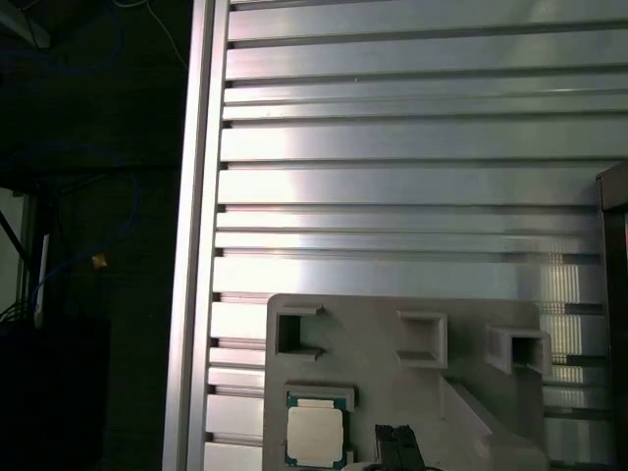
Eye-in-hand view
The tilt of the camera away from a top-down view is 9°.
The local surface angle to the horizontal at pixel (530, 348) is 82°.
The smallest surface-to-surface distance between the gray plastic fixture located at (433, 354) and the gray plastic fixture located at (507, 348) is 0.037m.
